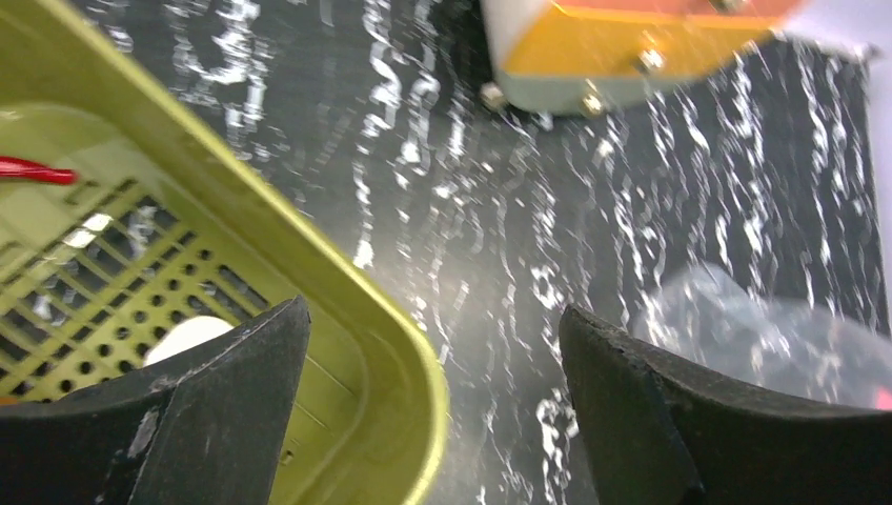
From the fingertips, how far forward (along the gripper axis) is the red chili seen at (x=32, y=167)? Answer in a sentence.
In the pointing direction, the distance still to close between the jaws and the red chili seen at (x=32, y=167) is 0.166 m.
Does the red chili seen at (x=32, y=167) lie on the left-hand or right-hand side of the gripper? Answer in a sentence.
To center on the red chili seen at (x=32, y=167), the arm must translate left.
Compute the lateral displacement of the olive-green basket seen at (x=159, y=244) from the center of the fingertips. Answer in a sentence.
With respect to the gripper tips, the lateral displacement of the olive-green basket seen at (x=159, y=244) is 0.210 m to the left.
